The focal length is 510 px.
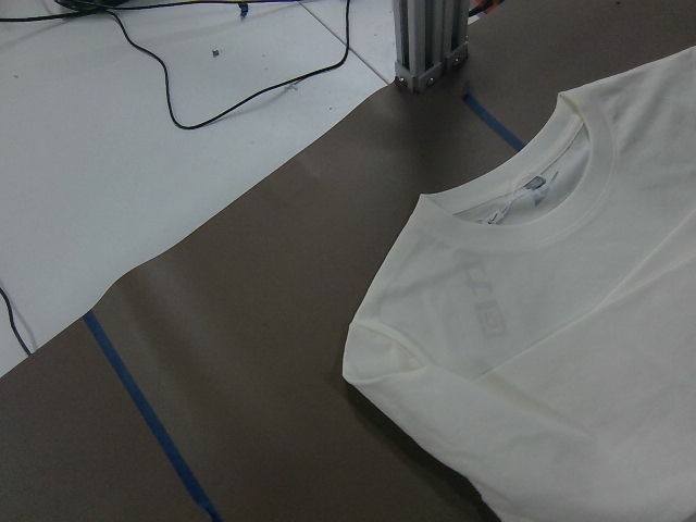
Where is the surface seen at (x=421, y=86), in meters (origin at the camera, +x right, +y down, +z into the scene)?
(0.068, -0.167, 0.475)

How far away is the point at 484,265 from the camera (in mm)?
420

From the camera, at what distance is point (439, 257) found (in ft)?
1.40

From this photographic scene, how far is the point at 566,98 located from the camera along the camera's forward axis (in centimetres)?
46.3

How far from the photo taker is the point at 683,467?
349 millimetres

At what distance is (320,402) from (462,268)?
16.0cm

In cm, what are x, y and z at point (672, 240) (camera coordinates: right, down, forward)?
(26.1, -1.9, 40.7)

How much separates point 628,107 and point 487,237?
0.591ft

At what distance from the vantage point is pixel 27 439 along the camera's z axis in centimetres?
42.0

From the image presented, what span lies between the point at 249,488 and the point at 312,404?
3.07 inches

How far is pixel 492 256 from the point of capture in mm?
422

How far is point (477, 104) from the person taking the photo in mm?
474

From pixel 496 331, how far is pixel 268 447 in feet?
0.66

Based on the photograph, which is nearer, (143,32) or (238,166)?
(238,166)

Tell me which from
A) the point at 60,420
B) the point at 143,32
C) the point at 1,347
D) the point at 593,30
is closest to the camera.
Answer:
the point at 60,420

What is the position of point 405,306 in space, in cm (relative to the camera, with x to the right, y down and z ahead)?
(4.7, 3.5, 41.8)

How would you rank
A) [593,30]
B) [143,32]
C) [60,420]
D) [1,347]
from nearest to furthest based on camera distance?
[60,420], [593,30], [1,347], [143,32]

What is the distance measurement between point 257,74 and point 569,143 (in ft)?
1.32

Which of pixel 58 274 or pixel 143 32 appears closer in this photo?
pixel 58 274

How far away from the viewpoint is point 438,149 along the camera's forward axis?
464 mm

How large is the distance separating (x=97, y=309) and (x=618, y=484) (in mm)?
439

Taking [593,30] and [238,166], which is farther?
[238,166]

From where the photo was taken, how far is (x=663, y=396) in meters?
0.37
